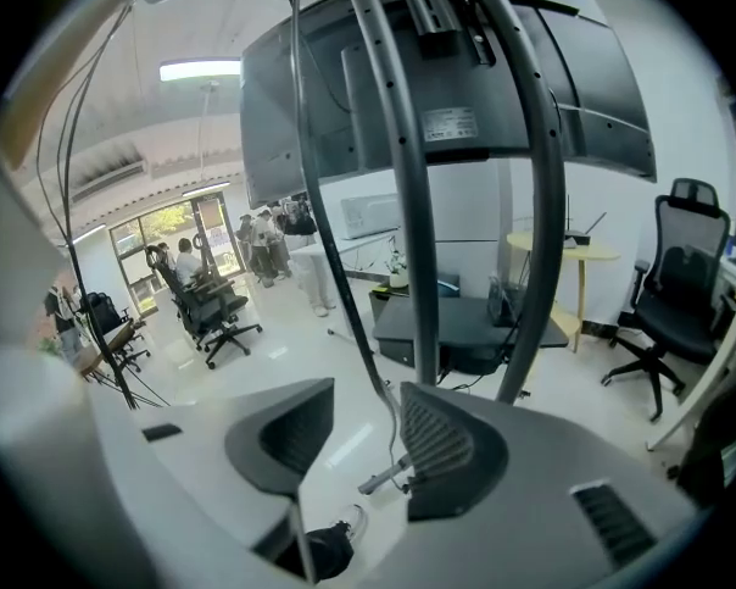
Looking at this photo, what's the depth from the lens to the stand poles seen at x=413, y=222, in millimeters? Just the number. 259
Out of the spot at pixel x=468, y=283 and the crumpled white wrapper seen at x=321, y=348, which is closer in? Not visible.
